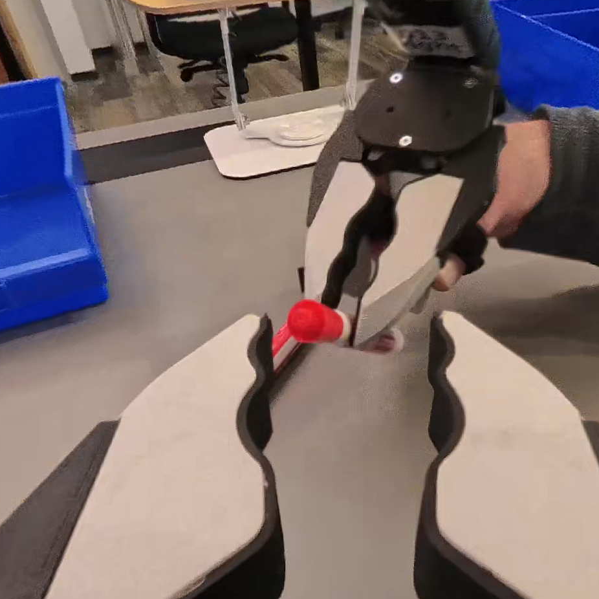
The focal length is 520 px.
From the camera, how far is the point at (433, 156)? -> 262 mm
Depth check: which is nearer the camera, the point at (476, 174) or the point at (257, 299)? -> the point at (476, 174)
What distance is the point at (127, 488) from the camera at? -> 79 mm
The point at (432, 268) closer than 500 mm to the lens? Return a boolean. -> true
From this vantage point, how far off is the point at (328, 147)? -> 292 mm
